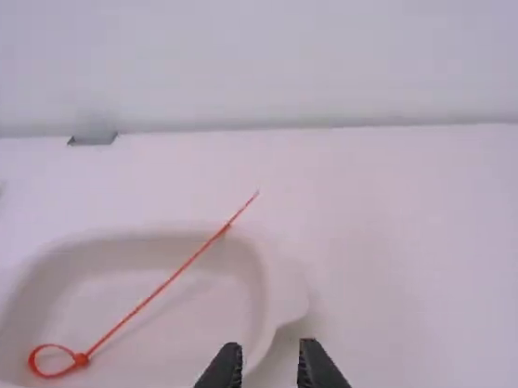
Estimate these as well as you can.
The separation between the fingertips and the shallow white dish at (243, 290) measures 20.8cm.
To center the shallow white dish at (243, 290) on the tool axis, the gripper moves 2.4cm left and 10.5cm down.
